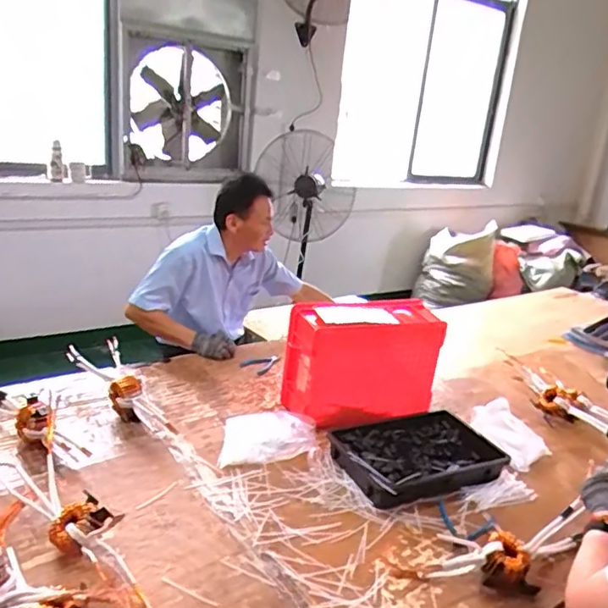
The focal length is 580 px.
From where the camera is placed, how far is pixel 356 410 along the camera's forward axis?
150.7 cm

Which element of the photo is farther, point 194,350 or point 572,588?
point 194,350

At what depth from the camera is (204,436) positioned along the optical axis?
1415 mm

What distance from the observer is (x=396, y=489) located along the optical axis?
1.20 m

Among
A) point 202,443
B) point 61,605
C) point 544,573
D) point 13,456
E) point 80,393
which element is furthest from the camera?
point 80,393

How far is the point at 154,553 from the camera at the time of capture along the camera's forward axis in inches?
40.76

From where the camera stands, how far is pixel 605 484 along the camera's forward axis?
1.11 m

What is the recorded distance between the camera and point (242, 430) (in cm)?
141.1

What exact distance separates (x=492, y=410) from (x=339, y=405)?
38.1cm

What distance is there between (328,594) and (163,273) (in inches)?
43.25

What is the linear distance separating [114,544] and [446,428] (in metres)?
0.83

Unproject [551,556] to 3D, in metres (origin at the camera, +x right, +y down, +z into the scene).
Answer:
(0.477, 0.486, 1.120)

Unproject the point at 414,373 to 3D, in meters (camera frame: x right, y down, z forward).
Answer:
(0.292, 0.182, 1.536)

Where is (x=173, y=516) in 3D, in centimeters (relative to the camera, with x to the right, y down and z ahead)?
(-25.5, 41.4, 113.5)

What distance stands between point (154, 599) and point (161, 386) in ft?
2.42

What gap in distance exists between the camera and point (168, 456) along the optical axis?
4.303ft

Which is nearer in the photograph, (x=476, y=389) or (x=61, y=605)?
(x=61, y=605)

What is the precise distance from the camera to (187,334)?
5.908ft

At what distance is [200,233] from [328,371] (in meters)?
0.66

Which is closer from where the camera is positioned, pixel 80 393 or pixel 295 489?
pixel 295 489

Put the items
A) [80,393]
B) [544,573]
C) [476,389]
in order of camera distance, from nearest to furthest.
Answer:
[544,573] < [80,393] < [476,389]

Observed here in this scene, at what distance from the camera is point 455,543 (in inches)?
43.86

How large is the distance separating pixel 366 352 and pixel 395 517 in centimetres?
42.5
